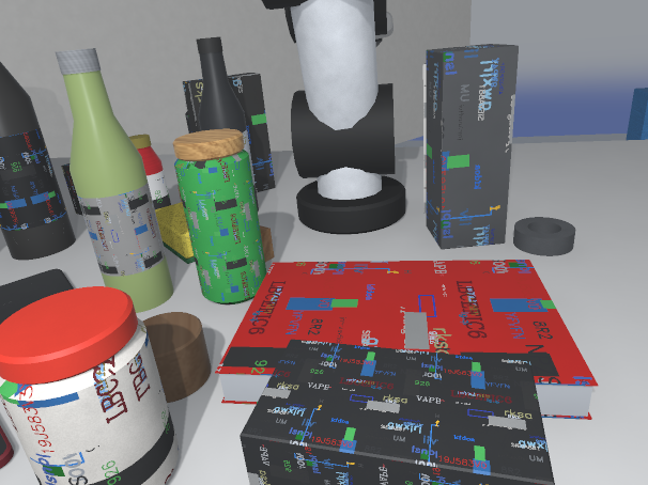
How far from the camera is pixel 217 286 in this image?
16.92 inches

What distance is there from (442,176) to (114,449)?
1.209ft

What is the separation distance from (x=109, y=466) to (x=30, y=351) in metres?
0.071

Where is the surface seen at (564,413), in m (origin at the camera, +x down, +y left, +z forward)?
(0.104, -0.145, 0.291)

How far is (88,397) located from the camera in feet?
0.714

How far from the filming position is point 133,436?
0.239 m

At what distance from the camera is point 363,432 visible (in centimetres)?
19.6

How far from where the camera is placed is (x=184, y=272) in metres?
0.512

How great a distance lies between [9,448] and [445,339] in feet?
0.944

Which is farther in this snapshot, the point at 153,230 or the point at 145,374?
the point at 153,230

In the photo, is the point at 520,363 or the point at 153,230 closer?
the point at 520,363

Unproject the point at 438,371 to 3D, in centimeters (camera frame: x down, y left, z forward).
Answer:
(6.1, -5.4, 22.5)

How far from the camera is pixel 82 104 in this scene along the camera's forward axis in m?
0.379

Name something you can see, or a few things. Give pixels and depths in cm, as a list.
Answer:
- bottle (5,140): 52.6 cm
- jar (86,402): 21.8 cm
- book (411,319): 35.1 cm

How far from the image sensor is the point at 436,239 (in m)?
0.523

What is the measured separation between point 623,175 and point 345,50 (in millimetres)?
463

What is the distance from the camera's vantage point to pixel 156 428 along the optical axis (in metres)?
0.254

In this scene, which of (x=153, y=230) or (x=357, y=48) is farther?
(x=357, y=48)
